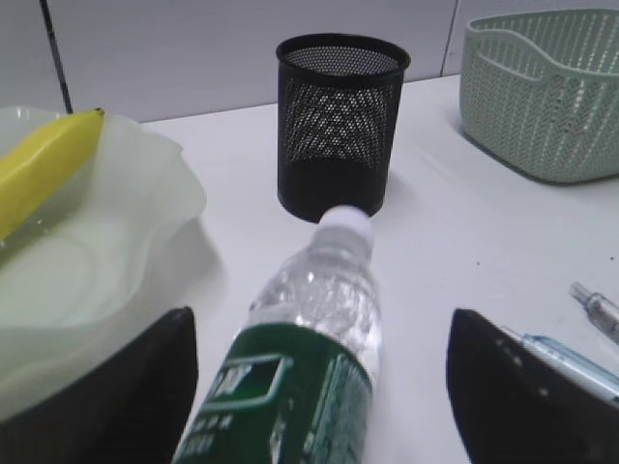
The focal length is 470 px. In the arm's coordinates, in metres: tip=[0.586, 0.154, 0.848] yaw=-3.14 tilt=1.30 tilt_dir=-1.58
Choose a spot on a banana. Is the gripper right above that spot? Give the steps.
Banana: pixel (45, 159)
Spot straight below the gripper: below the picture
Gap right in the picture ≈ -0.155 m
Gap up in the picture ≈ 0.166 m
Picture right, in the arm's axes = (cos(yaw), sin(yaw)) = (cos(-3.14), sin(-3.14)) = (-1.000, -0.002)
Picture up, in the arm's axes = (-sin(yaw), cos(yaw)) = (0.002, -1.000)
Move = gap right · picture right + gap up · picture up = -0.155 · (-1.000, -0.002) + 0.166 · (0.002, -1.000) = (0.155, -0.166) m
Target = tip + move = (0.586, 0.154) + (0.155, -0.166) = (0.741, -0.012) m
Distance to move = √(0.155² + (-0.166)²) = 0.227 m
Lined up (within 0.02 m)? 0.227 ≥ 0.02, so no
